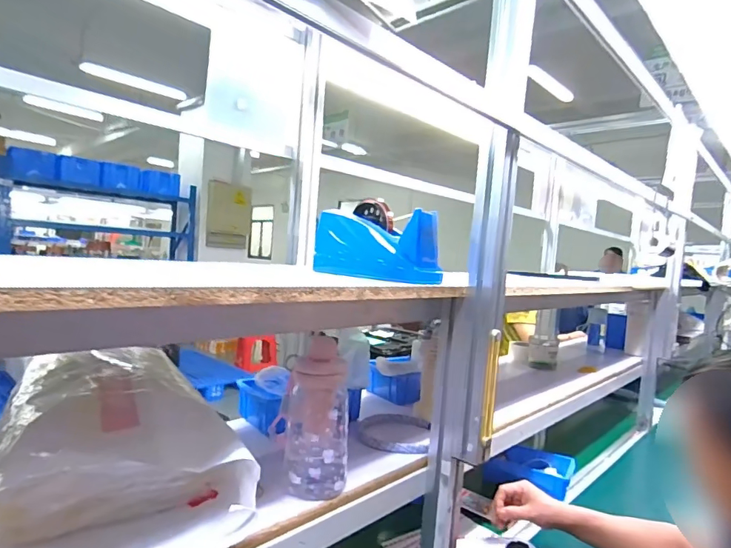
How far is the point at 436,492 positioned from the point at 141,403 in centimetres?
43.0

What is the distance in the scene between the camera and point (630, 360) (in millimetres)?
1498

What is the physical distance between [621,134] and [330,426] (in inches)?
87.72

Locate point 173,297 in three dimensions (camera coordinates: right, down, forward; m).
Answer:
(-0.149, 0.018, 0.354)

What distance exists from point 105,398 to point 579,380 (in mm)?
1132

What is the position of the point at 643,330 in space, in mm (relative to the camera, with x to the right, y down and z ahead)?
(914, 187, 1501)

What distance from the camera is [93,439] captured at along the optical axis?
0.426 m

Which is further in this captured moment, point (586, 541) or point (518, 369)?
point (518, 369)

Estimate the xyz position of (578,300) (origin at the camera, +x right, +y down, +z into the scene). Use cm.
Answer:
(53.5, 6.6, 114.9)

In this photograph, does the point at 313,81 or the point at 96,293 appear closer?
the point at 96,293

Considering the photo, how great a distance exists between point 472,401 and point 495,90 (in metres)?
0.432

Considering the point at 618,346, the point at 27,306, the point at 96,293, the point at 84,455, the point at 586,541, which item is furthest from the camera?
the point at 618,346

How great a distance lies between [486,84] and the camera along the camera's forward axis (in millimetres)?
632

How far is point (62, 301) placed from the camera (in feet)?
0.980

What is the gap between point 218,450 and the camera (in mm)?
478

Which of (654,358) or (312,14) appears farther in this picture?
(654,358)

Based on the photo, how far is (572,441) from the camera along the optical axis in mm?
1823

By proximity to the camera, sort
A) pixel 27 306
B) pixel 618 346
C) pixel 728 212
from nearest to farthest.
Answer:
pixel 27 306 → pixel 618 346 → pixel 728 212

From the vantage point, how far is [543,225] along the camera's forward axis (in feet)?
5.629

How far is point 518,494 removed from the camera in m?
0.825

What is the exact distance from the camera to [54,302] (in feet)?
0.967

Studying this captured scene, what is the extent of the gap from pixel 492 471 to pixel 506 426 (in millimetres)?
233

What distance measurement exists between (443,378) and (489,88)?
0.416 metres
